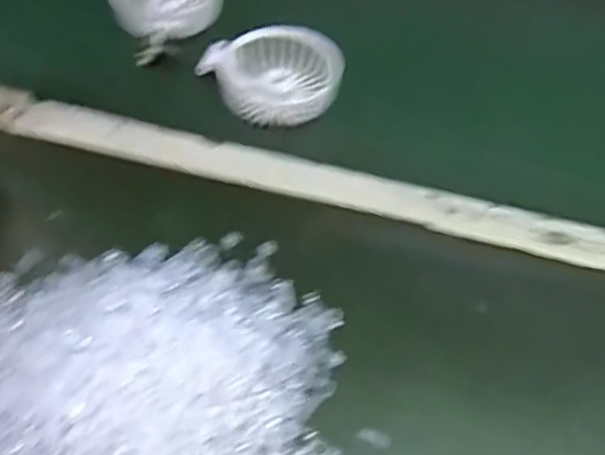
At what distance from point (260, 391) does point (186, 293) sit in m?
0.073

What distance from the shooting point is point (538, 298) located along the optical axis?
15.52 inches

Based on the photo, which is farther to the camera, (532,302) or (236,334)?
(532,302)

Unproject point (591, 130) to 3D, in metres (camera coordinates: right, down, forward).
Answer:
(0.282, -0.094, 0.630)

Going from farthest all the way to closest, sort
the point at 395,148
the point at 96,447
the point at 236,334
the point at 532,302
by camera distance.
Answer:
the point at 395,148
the point at 532,302
the point at 236,334
the point at 96,447

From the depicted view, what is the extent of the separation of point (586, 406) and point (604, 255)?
108 millimetres

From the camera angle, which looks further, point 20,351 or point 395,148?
point 395,148

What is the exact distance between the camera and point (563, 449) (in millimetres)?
363

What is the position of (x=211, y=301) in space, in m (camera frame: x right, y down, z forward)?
(-0.052, 0.042, 0.370)

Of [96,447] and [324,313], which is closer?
[96,447]

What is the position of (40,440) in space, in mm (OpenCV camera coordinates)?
(-131, 106, 322)

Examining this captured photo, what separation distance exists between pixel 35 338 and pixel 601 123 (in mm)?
541

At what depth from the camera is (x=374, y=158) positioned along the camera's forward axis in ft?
2.041

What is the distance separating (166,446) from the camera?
1.046ft

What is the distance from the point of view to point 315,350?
367 mm

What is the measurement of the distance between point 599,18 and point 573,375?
15.74 inches

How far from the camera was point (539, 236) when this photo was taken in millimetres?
436

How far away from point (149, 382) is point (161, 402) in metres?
0.012

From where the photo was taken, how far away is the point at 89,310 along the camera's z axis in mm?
360

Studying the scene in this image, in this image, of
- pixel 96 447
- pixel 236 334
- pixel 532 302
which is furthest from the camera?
pixel 532 302

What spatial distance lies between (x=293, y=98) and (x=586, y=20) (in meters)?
0.318

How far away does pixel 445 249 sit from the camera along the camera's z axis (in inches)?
16.11

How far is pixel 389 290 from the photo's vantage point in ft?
1.287
